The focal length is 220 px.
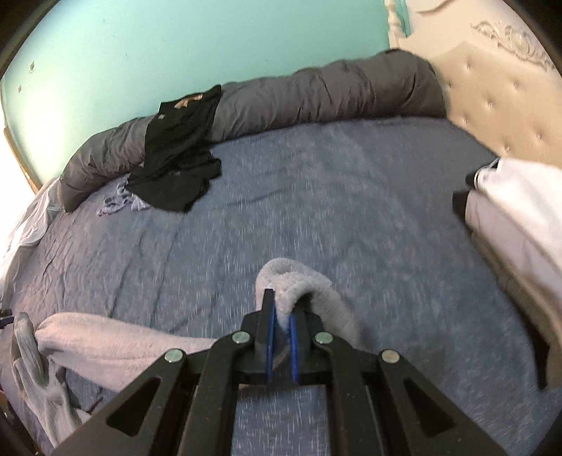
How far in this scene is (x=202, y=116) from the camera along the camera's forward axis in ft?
2.005

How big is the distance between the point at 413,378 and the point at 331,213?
312 millimetres

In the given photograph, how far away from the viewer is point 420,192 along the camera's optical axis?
0.336 m

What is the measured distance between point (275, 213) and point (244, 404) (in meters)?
0.295

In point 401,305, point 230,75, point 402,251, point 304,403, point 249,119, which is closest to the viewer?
point 304,403

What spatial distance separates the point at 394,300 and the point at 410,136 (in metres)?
0.504

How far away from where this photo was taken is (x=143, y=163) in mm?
655

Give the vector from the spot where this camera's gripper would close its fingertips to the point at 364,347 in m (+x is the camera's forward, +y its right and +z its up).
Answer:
(0.072, 0.090, -0.078)

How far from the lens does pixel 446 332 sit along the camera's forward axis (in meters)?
0.176

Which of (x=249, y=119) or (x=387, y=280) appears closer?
(x=387, y=280)

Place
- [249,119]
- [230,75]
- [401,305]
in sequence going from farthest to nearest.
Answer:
1. [230,75]
2. [249,119]
3. [401,305]

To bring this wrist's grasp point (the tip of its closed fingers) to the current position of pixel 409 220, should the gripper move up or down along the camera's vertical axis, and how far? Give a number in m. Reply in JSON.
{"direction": "up", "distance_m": 0.070}

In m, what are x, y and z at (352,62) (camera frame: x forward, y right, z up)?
(0.527, 0.250, 0.622)

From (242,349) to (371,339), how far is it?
18.5cm

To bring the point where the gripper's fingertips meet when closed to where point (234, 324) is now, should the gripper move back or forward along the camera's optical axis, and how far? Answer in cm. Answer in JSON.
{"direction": "forward", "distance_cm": 12.1}

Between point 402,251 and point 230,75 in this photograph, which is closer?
point 402,251

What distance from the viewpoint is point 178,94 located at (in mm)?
768

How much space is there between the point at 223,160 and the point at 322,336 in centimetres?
58.3

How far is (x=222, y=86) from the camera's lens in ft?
2.221

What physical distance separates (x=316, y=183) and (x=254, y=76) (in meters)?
0.727

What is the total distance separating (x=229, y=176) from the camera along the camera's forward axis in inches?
19.44

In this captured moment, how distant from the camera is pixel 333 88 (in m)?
0.539

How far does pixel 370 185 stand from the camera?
0.377 meters

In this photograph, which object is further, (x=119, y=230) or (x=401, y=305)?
(x=119, y=230)

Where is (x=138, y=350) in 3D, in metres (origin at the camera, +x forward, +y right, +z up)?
(0.217, -0.190, -0.147)

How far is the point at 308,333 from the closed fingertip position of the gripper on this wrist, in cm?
4.4

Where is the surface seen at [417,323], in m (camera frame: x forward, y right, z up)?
(0.197, 0.157, -0.095)
